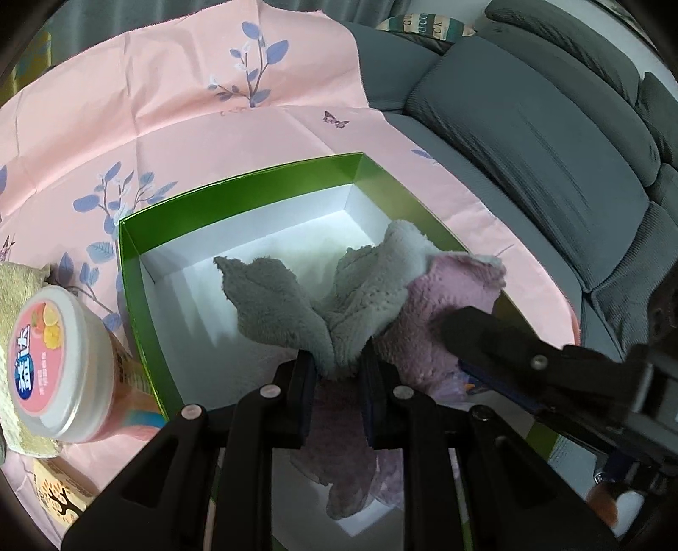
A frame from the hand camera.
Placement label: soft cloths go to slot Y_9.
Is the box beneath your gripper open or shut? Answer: The box is open at the top.
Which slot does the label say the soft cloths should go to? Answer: Slot Y_9
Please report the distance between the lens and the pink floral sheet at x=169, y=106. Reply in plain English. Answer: The pink floral sheet at x=169, y=106 is at a depth of 29.2 centimeters.
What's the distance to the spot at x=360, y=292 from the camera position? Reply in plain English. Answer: The distance from the camera to the spot at x=360, y=292 comes out to 10.8 centimeters.
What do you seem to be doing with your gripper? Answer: I seem to be picking up or putting down soft cloths at the green-rimmed container.
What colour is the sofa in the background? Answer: Dark grey-green
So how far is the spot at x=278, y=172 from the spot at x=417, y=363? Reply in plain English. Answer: A string stretched from the spot at x=278, y=172 to the spot at x=417, y=363 would measure 15.3 centimeters.
